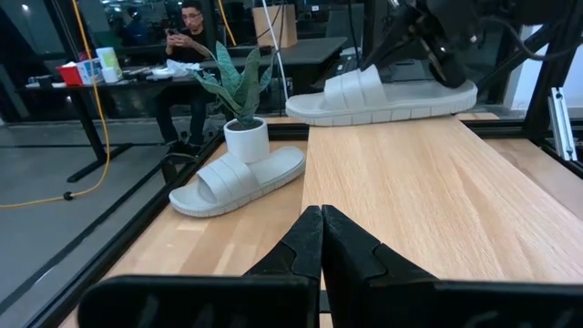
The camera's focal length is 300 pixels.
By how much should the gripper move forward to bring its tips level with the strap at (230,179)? 36.0 cm
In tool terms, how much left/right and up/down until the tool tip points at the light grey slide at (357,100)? right 7.2 cm / up 0.5 cm
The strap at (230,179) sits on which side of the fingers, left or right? left
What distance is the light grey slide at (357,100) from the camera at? 38.7 cm
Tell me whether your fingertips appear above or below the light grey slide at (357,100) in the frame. below
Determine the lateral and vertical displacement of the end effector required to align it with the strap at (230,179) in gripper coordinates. left 11.9 cm / down 13.2 cm
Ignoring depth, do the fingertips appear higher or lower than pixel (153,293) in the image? higher
